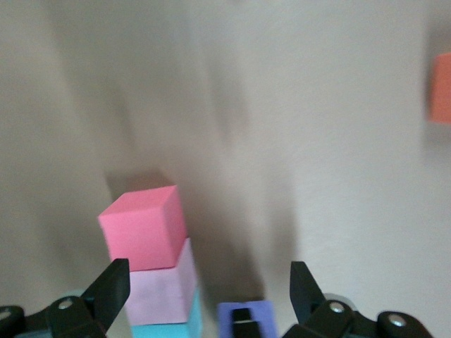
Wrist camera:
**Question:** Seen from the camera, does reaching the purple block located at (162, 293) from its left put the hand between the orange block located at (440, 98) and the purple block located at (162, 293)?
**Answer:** no

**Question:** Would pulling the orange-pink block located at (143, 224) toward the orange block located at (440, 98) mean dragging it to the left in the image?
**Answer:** no

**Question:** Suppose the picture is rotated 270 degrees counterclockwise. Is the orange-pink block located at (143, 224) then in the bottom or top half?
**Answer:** top

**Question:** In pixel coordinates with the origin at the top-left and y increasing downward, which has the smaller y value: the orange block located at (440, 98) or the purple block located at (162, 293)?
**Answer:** the orange block

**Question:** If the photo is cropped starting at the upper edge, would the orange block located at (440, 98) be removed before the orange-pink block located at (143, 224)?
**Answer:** yes

